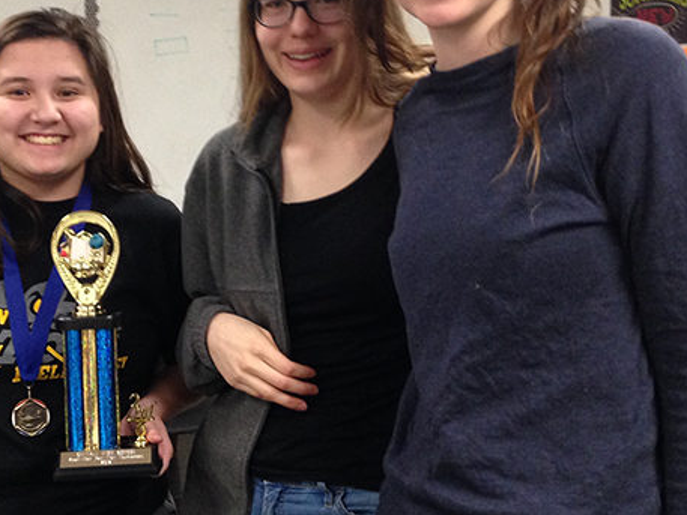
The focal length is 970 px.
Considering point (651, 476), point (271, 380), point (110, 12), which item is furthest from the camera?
point (110, 12)

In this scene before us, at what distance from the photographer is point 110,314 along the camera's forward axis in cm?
145

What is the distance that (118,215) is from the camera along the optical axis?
1.53 m

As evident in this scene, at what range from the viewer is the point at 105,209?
1.53 m

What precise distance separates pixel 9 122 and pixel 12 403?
43 centimetres

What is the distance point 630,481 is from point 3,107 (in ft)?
3.31

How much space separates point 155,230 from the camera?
1580mm

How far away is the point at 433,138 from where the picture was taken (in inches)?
45.0

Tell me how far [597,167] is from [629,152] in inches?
1.7

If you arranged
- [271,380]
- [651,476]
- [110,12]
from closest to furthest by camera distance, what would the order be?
[651,476]
[271,380]
[110,12]

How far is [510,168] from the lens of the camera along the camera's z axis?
3.40 ft

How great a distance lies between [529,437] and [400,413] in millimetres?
215

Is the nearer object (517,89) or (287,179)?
(517,89)

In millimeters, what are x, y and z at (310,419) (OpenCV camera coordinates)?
(-47, 225, 1353)

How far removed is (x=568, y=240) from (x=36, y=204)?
87cm

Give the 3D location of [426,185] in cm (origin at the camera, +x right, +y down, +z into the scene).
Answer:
(9, -8, 112)

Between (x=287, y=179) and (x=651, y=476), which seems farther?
(x=287, y=179)

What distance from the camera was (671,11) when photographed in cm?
463

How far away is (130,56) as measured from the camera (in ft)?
14.4

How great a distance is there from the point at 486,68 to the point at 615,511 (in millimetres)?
490

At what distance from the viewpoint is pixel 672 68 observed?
0.98 meters

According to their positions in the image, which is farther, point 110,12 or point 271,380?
point 110,12

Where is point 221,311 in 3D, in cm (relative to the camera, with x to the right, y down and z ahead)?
(-18, 8, 141)
